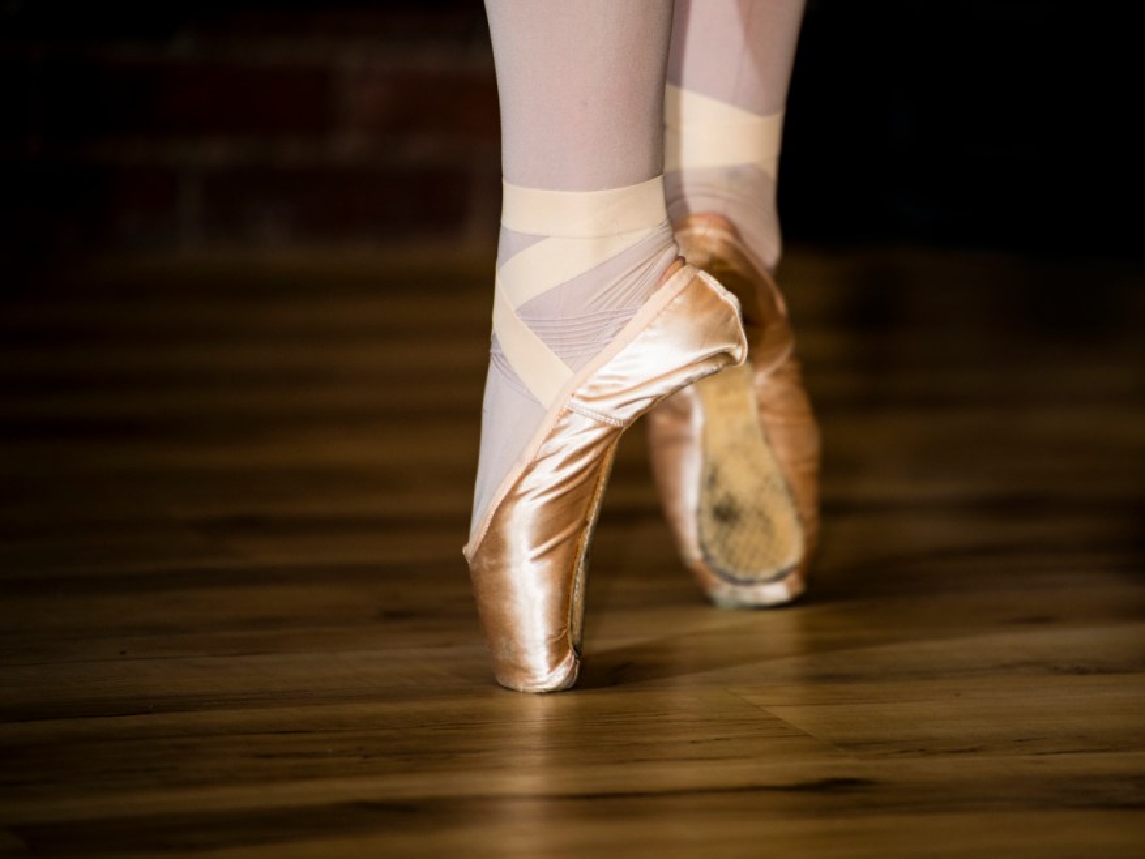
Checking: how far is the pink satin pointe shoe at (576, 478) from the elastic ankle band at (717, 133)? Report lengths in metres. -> 0.24 m.
